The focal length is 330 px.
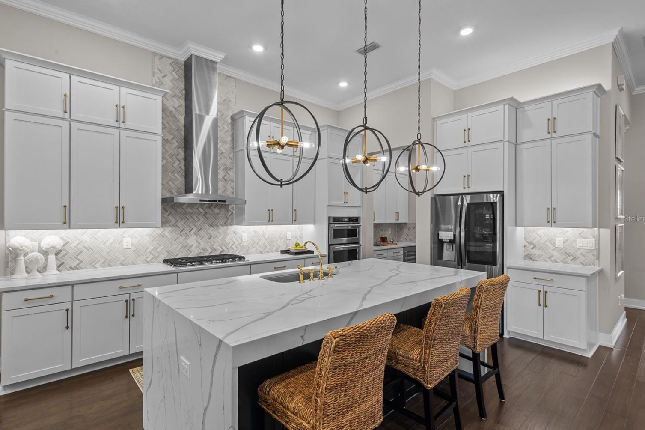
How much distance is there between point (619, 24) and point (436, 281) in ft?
12.0

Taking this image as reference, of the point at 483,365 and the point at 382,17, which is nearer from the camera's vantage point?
the point at 483,365

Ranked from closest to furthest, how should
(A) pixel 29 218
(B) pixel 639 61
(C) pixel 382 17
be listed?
(A) pixel 29 218 < (C) pixel 382 17 < (B) pixel 639 61

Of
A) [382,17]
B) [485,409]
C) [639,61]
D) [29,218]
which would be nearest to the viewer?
[485,409]

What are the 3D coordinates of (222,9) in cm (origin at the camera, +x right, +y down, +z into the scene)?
(-102, -210, 339)

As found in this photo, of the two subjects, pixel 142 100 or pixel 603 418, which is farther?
pixel 142 100

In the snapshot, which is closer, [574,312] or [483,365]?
[483,365]

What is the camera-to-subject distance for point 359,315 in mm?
1842

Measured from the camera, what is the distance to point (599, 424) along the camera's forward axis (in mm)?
2377

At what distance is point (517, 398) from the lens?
8.86ft

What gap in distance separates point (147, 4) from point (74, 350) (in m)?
3.38

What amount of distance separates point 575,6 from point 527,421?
12.7 feet

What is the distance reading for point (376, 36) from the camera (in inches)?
153

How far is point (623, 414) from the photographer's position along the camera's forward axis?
251cm

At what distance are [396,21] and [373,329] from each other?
3443mm

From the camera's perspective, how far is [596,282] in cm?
371

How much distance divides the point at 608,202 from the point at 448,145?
76.0 inches

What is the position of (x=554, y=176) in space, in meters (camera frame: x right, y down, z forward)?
(2.76, -0.45, 3.96)

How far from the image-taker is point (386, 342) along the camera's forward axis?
60.7 inches

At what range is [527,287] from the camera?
3.95 m

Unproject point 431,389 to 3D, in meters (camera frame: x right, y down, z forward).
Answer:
(0.67, 1.07, 2.02)

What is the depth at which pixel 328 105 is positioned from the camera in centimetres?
616

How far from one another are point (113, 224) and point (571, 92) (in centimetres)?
526
